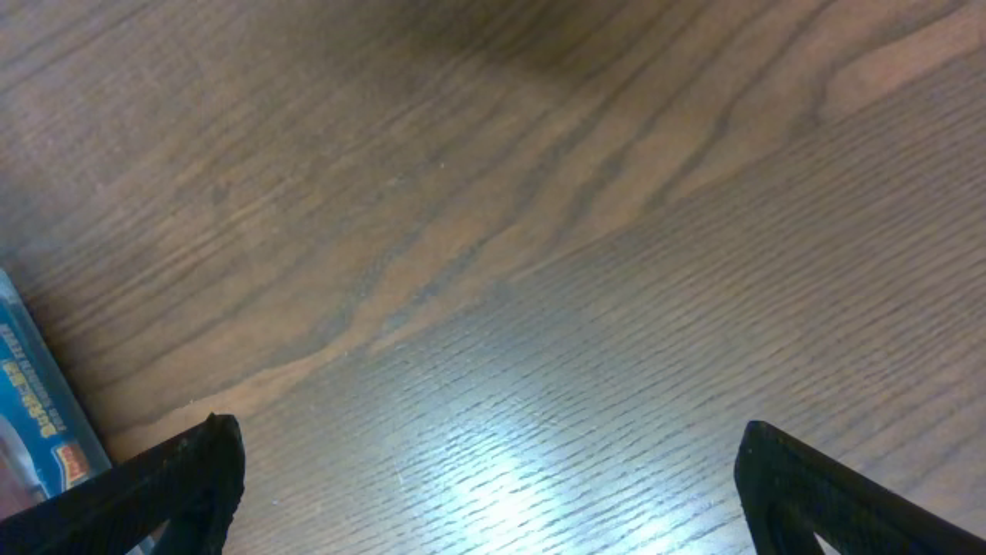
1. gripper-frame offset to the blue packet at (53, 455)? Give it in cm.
20.9 cm left, 10.6 cm down, 10.7 cm forward
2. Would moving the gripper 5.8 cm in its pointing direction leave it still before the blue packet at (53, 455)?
yes
